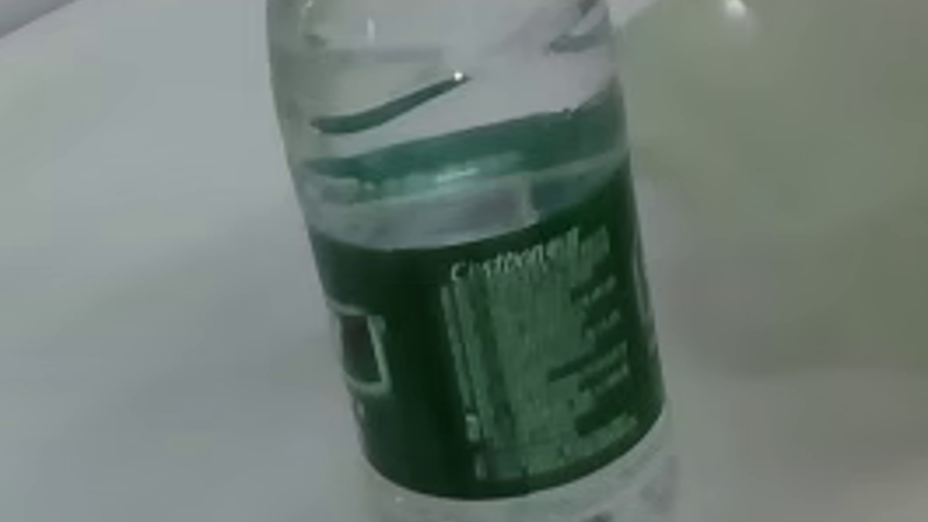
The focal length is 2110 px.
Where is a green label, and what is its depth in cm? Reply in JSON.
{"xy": [499, 362], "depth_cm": 37.4}
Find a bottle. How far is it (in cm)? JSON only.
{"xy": [442, 68], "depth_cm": 35.3}
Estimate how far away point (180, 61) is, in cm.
78.1
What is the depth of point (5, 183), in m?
0.733
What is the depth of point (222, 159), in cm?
68.7
